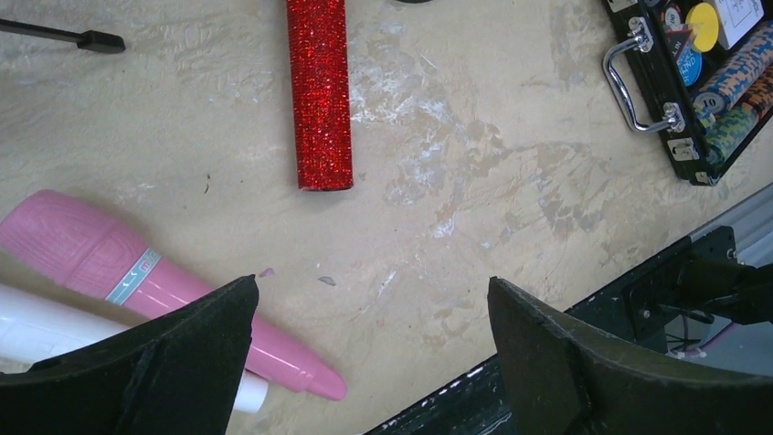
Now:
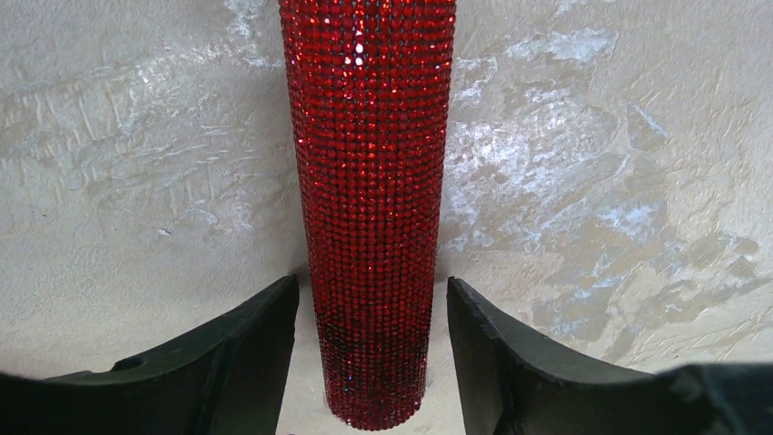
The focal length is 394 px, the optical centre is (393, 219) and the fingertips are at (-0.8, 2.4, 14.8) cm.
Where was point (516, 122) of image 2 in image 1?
[373, 57]
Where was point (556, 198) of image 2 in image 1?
[399, 95]
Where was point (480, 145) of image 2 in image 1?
[360, 66]
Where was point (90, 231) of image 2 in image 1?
[172, 97]
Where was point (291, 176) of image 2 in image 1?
[277, 73]
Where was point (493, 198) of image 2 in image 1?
[370, 93]
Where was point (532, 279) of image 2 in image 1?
[398, 142]
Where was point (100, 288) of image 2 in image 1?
[168, 134]
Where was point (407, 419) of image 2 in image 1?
[345, 189]
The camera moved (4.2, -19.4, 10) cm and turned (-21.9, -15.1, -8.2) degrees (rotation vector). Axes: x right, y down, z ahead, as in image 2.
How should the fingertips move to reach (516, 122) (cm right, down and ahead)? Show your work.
Match in image 1: (373, 57)
Lens distortion: small
Without the rotation = (373, 57) rotated by (21.9, 15.1, 8.2) degrees = (534, -169)
Parallax in y = -169 - 122 = -291 px
Pixels from centre = -169 - 219 = -388 px
Depth = (focal length × move down - pixels from centre × move ahead) / parallax = (394 × (-19.4) - (-388) × 10) / (-291) = (-7643.6 - (-3880)) / (-291) = -3763.6 / (-291) = 12.9 cm
Right of the camera = (x - centre x) × depth / focal length = (516 - 393) × 12.9 / 394 = 4.0 cm
Down from the camera = (y - centre y) × depth / focal length = (122 - 219) × 12.9 / 394 = -3.2 cm
From the fingertips = (right, down, depth) - fingertips = (4.0, -3.2, 12.9) - (-0.8, 2.4, 14.8) = (4.8, -5.6, -1.9) cm
Between the fingers? no
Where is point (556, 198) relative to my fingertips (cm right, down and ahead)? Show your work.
Match in image 1: (399, 95)
Lens distortion: small
Without the rotation = (399, 95) rotated by (21.9, 15.1, 8.2) degrees = (558, -106)
Parallax in y = -106 - 198 = -304 px
Pixels from centre = -106 - 219 = -325 px
Depth = (focal length × move down - pixels from centre × move ahead) / parallax = (394 × (-19.4) - (-325) × 10) / (-304) = (-7643.6 - (-3250)) / (-304) = -4393.6 / (-304) = 14.5 cm
Right of the camera = (x - centre x) × depth / focal length = (556 - 393) × 14.5 / 394 = 6.0 cm
Down from the camera = (y - centre y) × depth / focal length = (198 - 219) × 14.5 / 394 = -0.8 cm
From the fingertips = (right, down, depth) - fingertips = (6.0, -0.8, 14.5) - (-0.8, 2.4, 14.8) = (6.8, -3.2, -0.3) cm
Between the fingers? no
